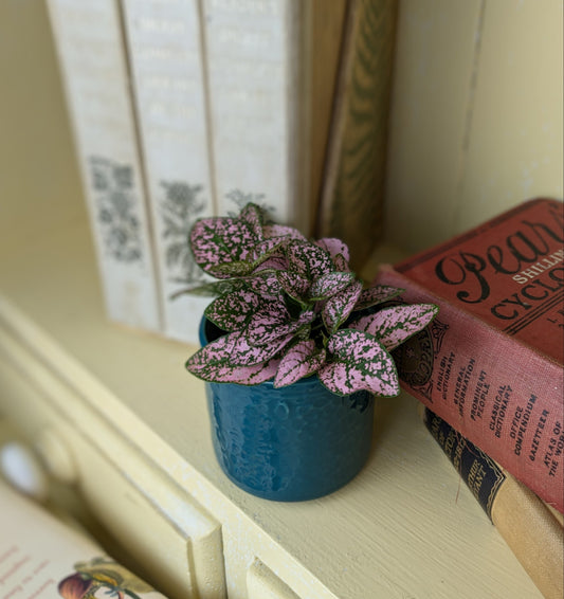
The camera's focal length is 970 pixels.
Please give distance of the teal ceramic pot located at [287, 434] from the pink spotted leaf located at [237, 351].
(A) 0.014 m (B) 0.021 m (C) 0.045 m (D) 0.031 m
C
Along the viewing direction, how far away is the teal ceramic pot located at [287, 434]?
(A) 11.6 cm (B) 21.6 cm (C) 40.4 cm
C
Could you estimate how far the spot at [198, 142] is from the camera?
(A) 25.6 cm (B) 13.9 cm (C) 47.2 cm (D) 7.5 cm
C
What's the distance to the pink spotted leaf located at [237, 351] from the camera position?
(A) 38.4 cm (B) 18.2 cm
A
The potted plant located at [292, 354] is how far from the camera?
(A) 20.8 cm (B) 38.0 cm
B
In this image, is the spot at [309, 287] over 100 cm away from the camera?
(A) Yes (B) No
B
